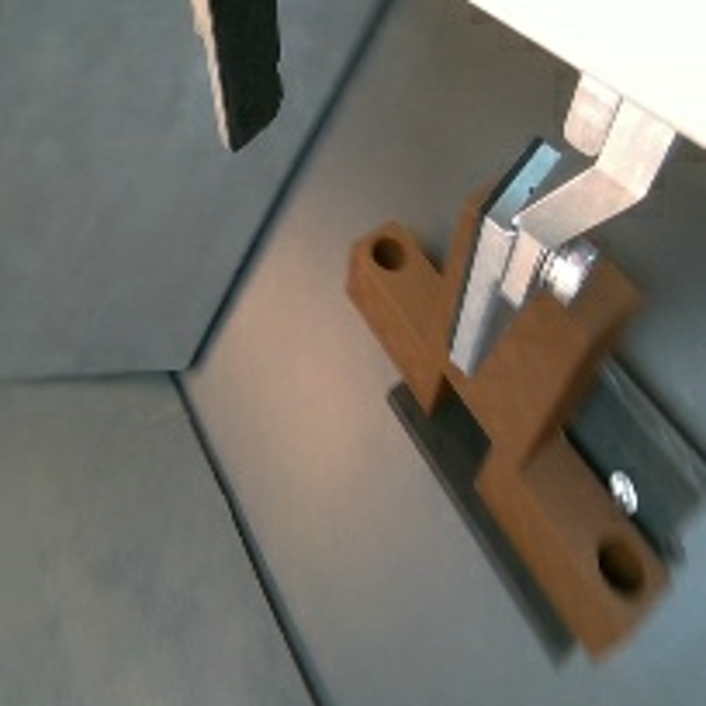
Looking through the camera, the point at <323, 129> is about 14 inches away.
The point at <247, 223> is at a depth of 15 inches.
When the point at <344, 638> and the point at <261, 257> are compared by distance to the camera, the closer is the point at <344, 638>.
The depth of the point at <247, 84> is 6 inches.
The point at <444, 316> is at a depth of 9 inches.
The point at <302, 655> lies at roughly 14 inches from the camera.
